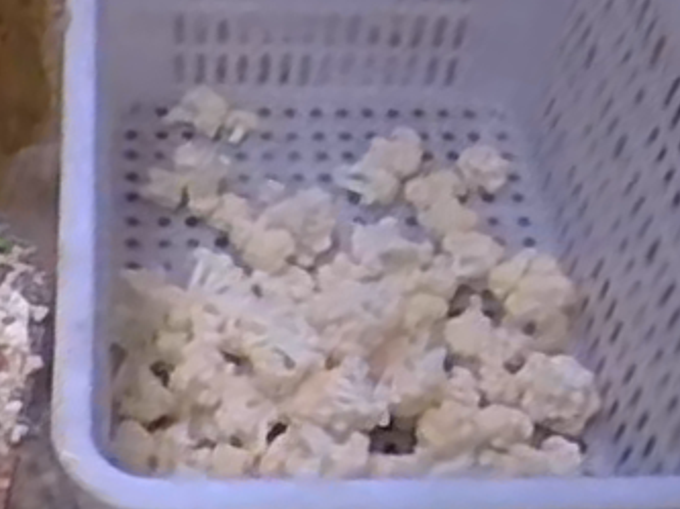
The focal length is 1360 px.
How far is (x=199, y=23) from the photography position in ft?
3.507

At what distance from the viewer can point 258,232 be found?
0.982 m

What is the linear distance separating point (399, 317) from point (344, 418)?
0.281 feet

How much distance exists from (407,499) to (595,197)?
1.482ft

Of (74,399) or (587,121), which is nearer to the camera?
(74,399)

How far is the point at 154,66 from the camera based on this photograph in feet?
3.551

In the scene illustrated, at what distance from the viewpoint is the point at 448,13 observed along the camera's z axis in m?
1.109

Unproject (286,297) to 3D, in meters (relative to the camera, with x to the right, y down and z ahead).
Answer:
(-0.037, 0.029, 0.942)

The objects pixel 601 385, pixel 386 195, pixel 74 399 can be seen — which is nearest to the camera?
pixel 74 399

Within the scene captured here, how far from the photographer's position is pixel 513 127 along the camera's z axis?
1.147 meters

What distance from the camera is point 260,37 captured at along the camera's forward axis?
1087mm

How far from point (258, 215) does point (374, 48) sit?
0.198 m

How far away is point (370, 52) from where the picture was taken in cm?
111.7

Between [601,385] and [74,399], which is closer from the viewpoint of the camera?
[74,399]

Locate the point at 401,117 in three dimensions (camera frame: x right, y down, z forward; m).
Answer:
(0.050, -0.114, 1.141)

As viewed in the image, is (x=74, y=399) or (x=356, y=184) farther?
(x=356, y=184)

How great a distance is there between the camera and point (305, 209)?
1.002m

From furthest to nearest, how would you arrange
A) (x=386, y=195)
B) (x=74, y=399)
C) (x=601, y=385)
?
(x=386, y=195) > (x=601, y=385) > (x=74, y=399)

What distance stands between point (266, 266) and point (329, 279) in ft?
0.156

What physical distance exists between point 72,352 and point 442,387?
1.232 ft

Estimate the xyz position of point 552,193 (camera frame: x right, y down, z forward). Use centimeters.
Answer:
(16.0, -4.7, 105.4)

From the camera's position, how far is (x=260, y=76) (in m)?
1.112
